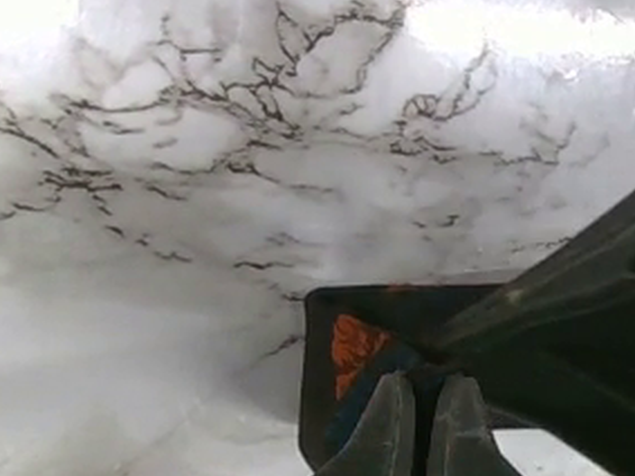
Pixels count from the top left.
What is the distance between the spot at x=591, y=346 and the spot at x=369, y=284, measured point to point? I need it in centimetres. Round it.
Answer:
8 cm
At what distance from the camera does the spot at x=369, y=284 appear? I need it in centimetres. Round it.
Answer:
22 cm
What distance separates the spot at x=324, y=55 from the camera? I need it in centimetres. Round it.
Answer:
21 cm
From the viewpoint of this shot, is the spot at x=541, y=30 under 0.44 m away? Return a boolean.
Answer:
true
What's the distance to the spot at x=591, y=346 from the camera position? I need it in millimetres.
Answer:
151 mm
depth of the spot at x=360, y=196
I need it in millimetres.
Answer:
214 mm
